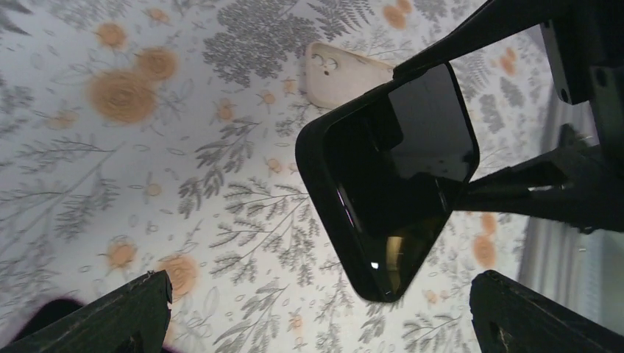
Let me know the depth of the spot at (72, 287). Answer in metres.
0.195m
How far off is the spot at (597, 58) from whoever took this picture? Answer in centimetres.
14.4cm
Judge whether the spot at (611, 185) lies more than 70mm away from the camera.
yep
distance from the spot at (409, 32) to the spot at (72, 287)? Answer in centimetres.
46.6cm
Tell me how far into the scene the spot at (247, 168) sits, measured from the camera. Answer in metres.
0.272m
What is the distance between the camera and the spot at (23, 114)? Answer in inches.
8.3in
